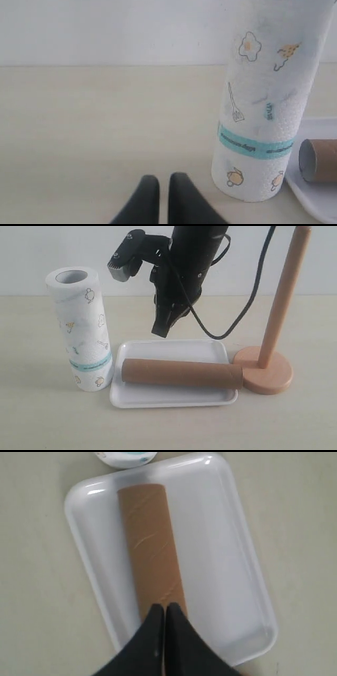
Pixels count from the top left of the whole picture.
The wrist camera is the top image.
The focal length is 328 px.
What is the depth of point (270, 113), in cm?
30.5
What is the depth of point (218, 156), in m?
0.365
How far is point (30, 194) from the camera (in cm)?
36.5
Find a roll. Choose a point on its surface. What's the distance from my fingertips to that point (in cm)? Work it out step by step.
Where the fingertips would meet: pixel (168, 212), depth ≈ 12.0 cm
Roll: pixel (272, 93), depth ≈ 29.5 cm
Ahead = object depth − fingertip depth = 29.5 − 12.0 = 17.5 cm
Right of the fingertips ≈ 9.5 cm
Down from the fingertips ≈ -6.0 cm
Straight-line distance = √(ahead² + right² + down²) = √(17.5² + 9.5² + (-6.0)²) = 20.8 cm
